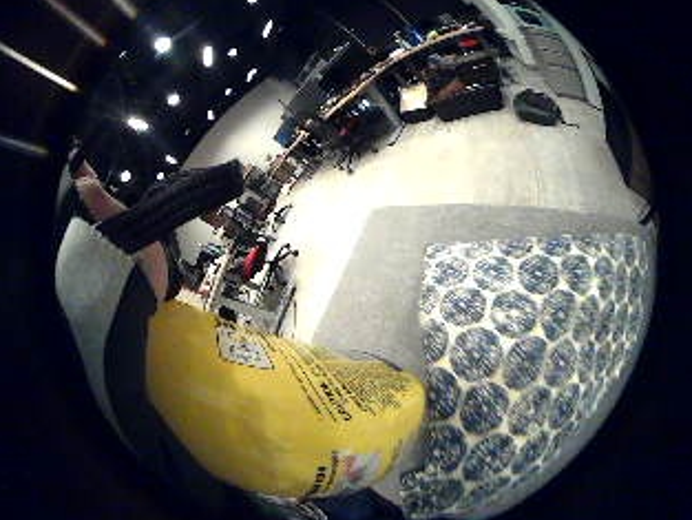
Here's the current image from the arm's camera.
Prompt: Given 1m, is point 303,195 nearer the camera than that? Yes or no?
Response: no

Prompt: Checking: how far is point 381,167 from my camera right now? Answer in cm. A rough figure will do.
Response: 147cm

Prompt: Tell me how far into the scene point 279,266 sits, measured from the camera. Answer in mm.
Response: 2317mm

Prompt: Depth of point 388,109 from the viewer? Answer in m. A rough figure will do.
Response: 1.36m

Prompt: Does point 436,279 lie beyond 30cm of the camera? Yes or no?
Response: no

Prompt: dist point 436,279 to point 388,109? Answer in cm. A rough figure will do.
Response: 210cm

